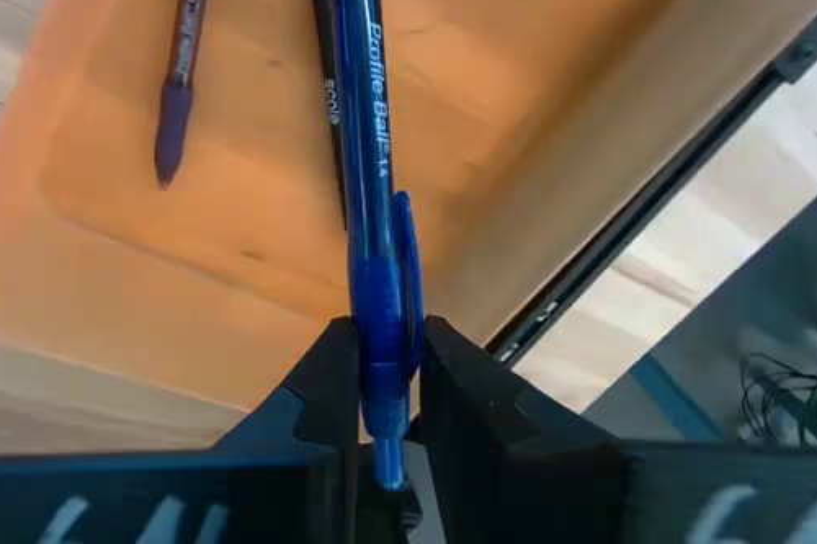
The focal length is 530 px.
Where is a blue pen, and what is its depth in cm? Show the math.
Location: (384, 255)
Endpoints: (348, 224), (410, 218)
Apparent size = sqrt((410 - 348)**2 + (224 - 218)**2) = 62 px
Actual size ~ 1.2 cm
Distance from the camera = focal length * actual size / apparent size = 530 * 1.2 / 62 = 10.3 cm
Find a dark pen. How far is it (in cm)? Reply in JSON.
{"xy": [177, 92], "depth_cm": 19.7}
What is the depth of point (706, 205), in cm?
29.4
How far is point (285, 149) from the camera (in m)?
0.23
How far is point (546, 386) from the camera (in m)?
0.36
